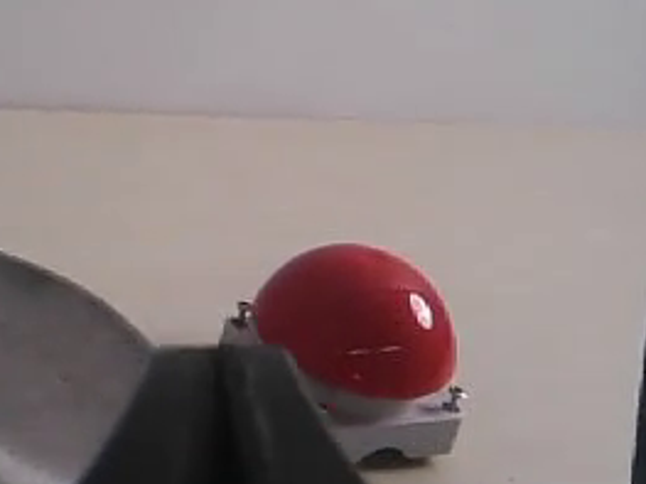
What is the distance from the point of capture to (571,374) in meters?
0.666

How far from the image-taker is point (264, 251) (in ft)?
2.207

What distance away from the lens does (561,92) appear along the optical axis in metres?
1.017

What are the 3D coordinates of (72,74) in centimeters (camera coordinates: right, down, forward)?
(-15.7, -10.4, 74.4)

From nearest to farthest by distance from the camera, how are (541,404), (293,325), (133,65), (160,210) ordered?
(293,325), (541,404), (160,210), (133,65)

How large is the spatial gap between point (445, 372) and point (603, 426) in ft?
0.442

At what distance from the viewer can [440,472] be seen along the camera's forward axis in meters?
0.548

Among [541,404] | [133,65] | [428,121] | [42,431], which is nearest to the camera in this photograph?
[42,431]

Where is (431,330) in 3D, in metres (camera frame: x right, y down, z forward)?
(0.045, 0.037, 0.524)

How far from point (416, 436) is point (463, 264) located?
0.737 feet

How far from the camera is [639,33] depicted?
1.027 meters

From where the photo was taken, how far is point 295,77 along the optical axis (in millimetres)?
847

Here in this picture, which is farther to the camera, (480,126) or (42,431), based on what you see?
(480,126)

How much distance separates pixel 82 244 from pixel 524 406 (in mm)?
234

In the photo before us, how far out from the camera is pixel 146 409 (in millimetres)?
101

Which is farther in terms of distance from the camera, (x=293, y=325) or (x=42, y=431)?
(x=293, y=325)

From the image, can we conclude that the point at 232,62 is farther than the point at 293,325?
Yes

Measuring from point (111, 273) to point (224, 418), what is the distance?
507mm

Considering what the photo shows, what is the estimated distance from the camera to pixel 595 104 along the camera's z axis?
1052mm

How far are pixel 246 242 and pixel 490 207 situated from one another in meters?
0.222

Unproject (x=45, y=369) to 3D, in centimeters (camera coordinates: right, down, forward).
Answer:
(-11.7, 5.4, 50.9)

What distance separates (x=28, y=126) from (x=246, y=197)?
0.457 ft

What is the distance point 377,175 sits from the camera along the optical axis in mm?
823
